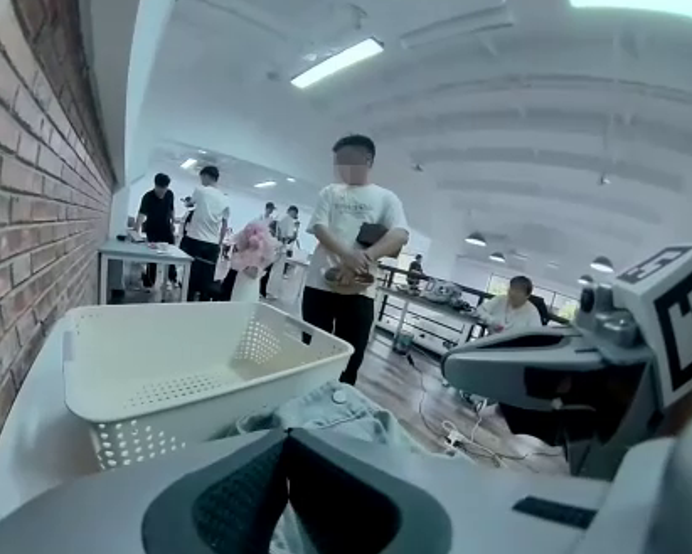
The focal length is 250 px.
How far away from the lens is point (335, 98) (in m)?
3.42

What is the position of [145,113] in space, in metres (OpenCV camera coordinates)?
(-2.164, -2.017, 2.131)

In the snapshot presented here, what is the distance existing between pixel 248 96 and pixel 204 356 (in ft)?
12.07

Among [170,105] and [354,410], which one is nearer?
[354,410]

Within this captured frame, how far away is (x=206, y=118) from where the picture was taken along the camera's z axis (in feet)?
8.68

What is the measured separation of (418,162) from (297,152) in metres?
2.54

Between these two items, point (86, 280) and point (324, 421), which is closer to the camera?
point (324, 421)

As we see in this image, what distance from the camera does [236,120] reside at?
9.570ft

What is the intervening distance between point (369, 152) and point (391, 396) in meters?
1.87

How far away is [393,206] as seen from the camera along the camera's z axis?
4.329ft

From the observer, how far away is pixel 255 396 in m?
0.22

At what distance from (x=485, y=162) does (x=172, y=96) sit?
4.87 metres

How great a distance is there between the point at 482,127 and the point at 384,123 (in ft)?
4.88

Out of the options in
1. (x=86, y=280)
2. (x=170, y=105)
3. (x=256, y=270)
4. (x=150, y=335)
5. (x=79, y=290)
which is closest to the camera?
(x=150, y=335)

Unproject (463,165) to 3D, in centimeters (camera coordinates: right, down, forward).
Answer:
(225.3, -209.1, 464.8)

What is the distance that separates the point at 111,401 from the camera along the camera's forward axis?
233mm

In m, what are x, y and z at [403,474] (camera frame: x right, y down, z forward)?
(0.019, 0.056, 0.062)

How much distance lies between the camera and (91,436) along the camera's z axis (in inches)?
3.88

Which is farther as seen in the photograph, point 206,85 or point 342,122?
point 342,122

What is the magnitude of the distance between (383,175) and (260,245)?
468.1cm

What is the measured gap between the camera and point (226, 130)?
2.88 meters

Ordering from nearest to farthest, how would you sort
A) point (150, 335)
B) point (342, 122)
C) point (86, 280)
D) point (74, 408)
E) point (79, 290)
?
point (74, 408) < point (150, 335) < point (79, 290) < point (86, 280) < point (342, 122)

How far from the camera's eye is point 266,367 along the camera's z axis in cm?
46.0
